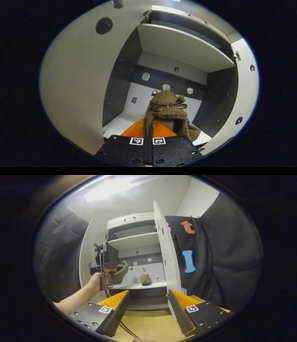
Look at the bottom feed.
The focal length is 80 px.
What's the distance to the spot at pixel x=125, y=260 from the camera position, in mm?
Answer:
831
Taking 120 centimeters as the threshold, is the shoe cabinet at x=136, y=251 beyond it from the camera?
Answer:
no
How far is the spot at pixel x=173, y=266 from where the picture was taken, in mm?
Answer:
245
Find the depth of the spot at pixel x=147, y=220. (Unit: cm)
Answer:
59.7
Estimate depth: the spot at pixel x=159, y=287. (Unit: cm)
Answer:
72.6
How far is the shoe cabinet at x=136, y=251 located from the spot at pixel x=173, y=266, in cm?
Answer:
65.0
